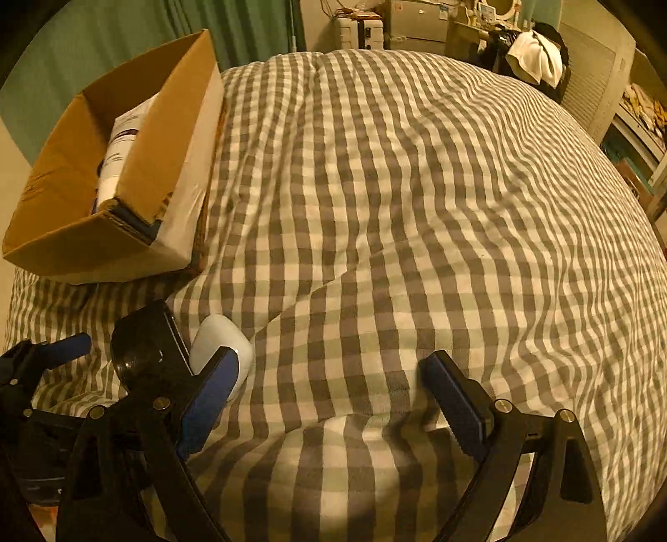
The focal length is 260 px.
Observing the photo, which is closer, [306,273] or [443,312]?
[443,312]

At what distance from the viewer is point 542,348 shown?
0.394 feet

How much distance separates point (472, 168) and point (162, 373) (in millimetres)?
264

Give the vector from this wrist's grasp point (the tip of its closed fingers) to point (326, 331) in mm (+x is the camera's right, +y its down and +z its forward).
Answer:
(-5, -10, 3)

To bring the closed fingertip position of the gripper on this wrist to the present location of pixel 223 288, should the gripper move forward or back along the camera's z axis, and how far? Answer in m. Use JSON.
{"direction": "forward", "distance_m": 0.032}

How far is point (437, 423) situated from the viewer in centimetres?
9.5

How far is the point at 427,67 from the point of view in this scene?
0.780ft

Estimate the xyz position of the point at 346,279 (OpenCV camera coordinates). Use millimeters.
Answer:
(8, 0, 159)

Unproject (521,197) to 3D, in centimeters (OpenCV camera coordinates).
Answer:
(15.1, -6.6, 15.8)

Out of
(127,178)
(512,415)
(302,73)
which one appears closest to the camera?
(512,415)

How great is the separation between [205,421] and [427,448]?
3.47 inches

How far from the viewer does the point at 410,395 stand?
10.0cm

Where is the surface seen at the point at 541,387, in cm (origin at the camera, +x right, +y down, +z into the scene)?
(11.7, 6.0, 10.0)

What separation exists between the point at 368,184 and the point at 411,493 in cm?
18.4

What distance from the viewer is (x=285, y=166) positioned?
0.620ft

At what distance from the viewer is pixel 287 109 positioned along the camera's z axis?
0.226m

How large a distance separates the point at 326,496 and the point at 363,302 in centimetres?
9.7

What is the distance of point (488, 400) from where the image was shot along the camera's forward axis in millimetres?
70

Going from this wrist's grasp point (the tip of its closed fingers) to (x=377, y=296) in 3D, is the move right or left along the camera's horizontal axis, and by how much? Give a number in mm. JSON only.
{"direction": "right", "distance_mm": 22}

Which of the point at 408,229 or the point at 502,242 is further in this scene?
the point at 408,229

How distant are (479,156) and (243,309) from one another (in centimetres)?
21.8

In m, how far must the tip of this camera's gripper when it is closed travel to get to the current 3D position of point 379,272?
0.055

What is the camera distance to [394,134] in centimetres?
19.2

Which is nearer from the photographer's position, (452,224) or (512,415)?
(512,415)

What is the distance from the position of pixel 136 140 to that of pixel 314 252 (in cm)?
12.9

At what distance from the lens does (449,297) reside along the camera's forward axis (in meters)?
0.124

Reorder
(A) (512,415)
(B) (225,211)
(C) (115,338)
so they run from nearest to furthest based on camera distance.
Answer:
(A) (512,415) → (C) (115,338) → (B) (225,211)
